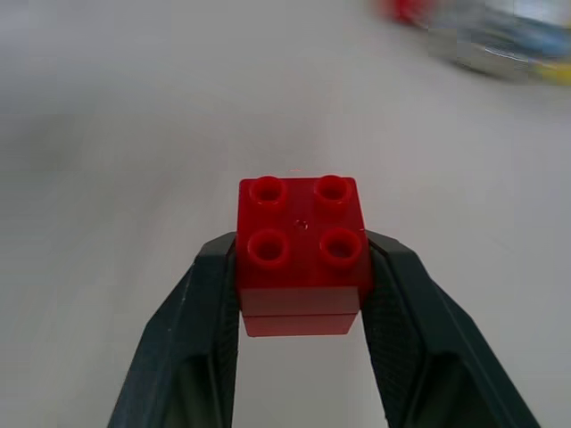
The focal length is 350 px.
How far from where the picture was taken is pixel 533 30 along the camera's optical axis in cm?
30.3

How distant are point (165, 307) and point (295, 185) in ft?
0.141

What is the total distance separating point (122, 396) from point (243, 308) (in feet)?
0.115

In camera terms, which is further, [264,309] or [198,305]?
[264,309]

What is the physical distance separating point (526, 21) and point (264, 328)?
1.203 feet

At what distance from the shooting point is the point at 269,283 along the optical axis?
0.077m

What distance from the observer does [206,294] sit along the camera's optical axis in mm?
66

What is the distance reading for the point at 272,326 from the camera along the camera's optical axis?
0.095m

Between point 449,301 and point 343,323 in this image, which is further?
point 343,323

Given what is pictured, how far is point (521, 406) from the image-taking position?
5.3 centimetres

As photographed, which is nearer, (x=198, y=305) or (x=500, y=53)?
(x=198, y=305)

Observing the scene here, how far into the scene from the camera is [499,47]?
301mm

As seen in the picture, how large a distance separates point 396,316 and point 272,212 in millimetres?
37

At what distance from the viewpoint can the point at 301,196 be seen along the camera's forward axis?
8.9 centimetres

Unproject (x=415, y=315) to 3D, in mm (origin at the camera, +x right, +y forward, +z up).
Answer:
(24, 62, -18)

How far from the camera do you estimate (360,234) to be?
0.082m

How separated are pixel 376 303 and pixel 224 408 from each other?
37 mm

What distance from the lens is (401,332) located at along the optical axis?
63 millimetres

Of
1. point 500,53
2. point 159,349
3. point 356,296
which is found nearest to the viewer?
point 159,349

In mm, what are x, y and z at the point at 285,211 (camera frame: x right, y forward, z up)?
(2, 86, 0)

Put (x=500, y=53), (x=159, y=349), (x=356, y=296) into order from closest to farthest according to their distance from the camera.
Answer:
(x=159, y=349) < (x=356, y=296) < (x=500, y=53)

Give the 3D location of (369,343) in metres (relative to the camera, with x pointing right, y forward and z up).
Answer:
(0.021, 0.080, -0.030)

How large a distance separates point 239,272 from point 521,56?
1.157 feet
